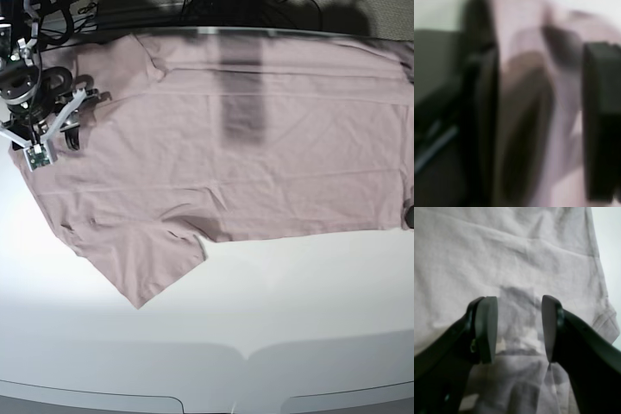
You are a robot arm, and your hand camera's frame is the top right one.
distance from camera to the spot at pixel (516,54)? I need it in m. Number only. 0.135
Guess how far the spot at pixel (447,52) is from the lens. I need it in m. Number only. 0.144
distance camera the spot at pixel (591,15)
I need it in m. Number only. 0.156
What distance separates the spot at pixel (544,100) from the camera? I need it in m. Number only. 0.132
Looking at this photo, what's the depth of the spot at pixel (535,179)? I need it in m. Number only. 0.128
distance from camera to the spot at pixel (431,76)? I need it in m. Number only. 0.143
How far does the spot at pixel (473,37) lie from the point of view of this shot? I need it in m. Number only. 0.146
